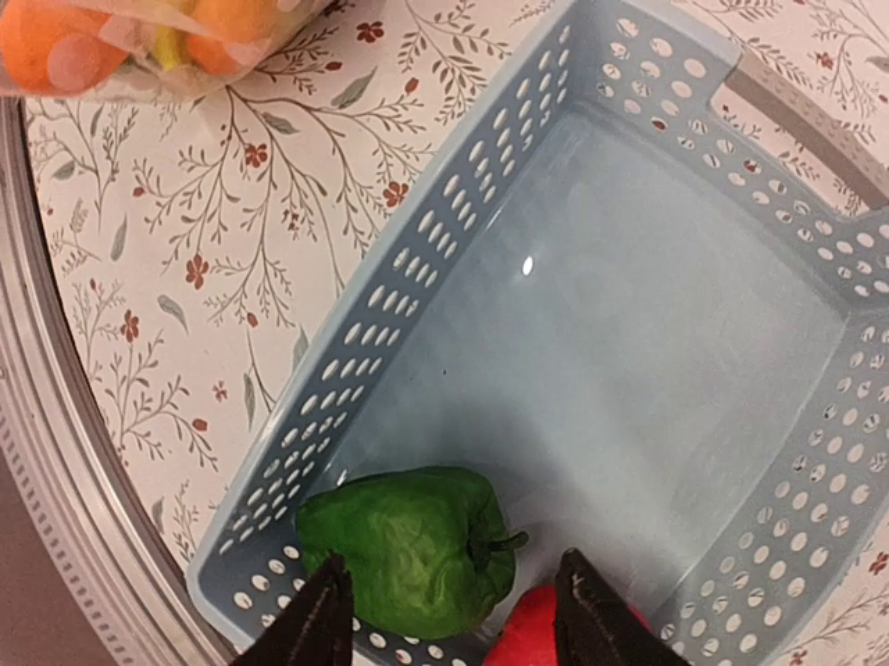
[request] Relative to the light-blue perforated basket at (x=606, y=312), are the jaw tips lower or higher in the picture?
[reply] Lower.
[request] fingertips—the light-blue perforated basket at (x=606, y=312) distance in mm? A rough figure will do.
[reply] ~150 millimetres.
